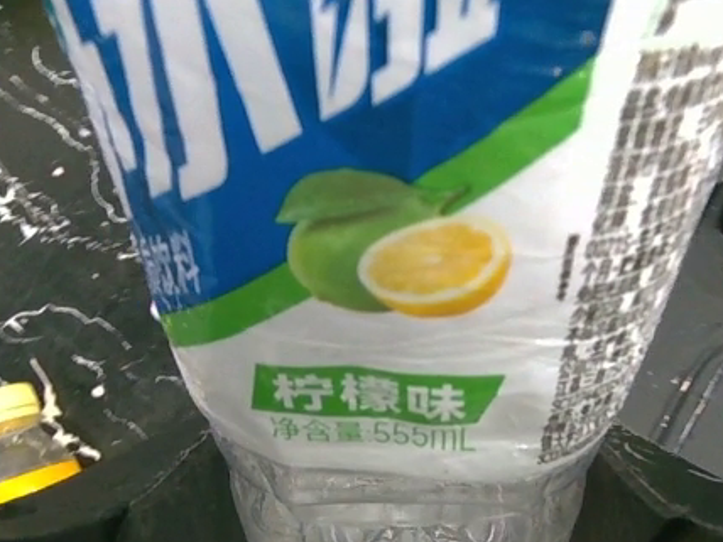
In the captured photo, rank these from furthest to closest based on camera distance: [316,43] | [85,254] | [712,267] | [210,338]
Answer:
[712,267], [85,254], [210,338], [316,43]

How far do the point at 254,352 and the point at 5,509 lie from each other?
3.4 cm

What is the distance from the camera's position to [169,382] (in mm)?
371

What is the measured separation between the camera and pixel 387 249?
2.47 inches

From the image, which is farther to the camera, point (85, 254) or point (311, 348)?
point (85, 254)

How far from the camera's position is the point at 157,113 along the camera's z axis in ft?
0.19

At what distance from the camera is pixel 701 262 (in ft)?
1.33

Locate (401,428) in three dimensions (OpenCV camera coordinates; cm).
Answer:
(0.5, 1.9, 7.9)

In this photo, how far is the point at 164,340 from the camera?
37.7cm

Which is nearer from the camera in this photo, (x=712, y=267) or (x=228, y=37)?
(x=228, y=37)

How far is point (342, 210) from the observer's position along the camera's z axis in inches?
2.40

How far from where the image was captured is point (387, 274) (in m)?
0.06

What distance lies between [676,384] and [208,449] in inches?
14.34

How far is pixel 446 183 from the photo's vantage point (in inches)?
2.30

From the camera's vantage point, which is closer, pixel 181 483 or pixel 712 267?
pixel 181 483

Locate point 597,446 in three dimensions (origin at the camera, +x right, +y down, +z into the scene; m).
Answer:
(0.034, 0.026, 0.093)

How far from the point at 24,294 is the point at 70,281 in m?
0.03

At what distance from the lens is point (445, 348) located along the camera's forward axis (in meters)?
0.07

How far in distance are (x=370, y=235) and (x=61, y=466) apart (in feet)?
1.04

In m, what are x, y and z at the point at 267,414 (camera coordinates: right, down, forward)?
(-0.011, 0.018, 0.081)

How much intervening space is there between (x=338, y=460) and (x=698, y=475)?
0.05 metres

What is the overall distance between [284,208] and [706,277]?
0.41 m

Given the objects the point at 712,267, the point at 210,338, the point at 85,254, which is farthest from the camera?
the point at 712,267
